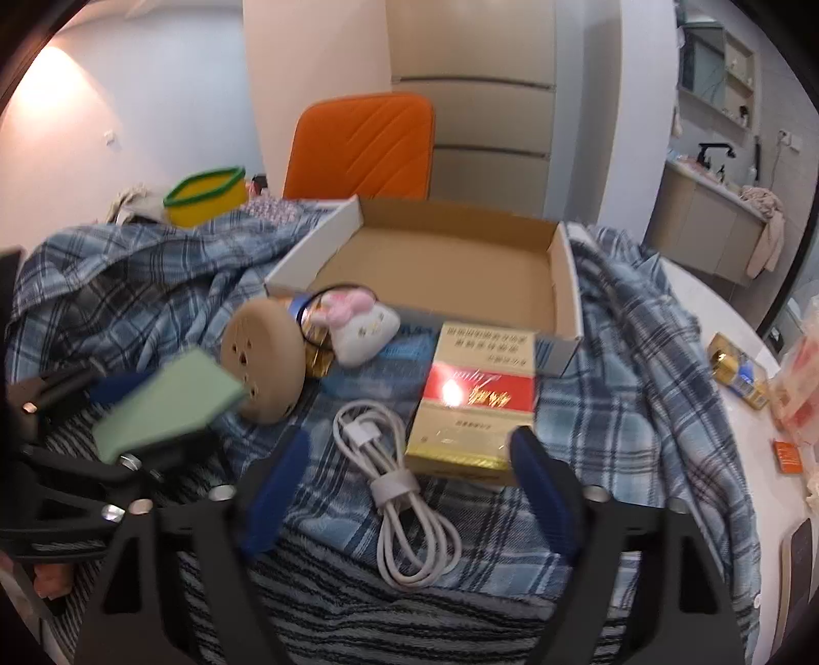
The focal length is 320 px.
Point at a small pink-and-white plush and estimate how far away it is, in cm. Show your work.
Location: (362, 326)
Edge pixels: (331, 338), (381, 304)
Span in pixels = sqrt((381 - 331)^2 + (338 - 304)^2) = 60 px
Real span ≈ 3.5 cm
Distance from the camera = focal length * real span / span in pixels = 320 * 3.5 / 60 = 18.7 cm
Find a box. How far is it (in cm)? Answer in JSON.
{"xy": [439, 262], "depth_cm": 31.0}
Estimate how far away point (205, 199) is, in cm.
35.0
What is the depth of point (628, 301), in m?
0.219
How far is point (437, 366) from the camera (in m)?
0.167
